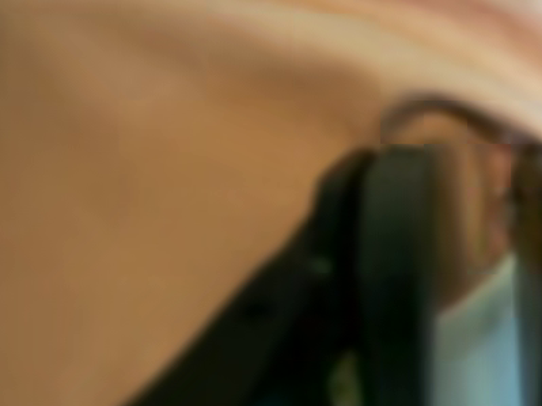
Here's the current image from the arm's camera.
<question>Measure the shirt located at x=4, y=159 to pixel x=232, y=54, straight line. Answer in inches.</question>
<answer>1.5</answer>
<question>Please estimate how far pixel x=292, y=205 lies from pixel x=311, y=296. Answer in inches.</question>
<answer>1.3</answer>
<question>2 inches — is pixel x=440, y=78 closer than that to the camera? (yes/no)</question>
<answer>No.</answer>
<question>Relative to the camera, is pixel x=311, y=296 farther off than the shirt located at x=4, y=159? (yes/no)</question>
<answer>No.</answer>
